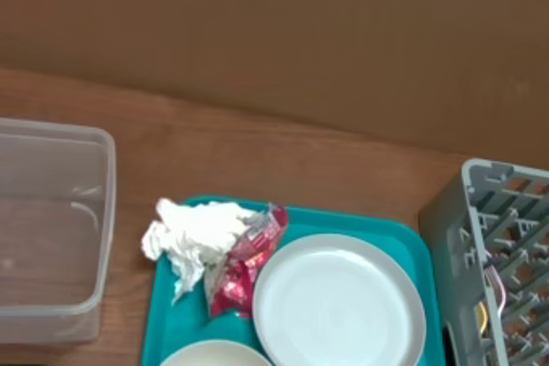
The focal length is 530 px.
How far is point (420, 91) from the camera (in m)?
0.646
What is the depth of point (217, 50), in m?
0.601
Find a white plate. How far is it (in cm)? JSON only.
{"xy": [338, 305], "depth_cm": 56.6}
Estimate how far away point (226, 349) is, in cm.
47.3
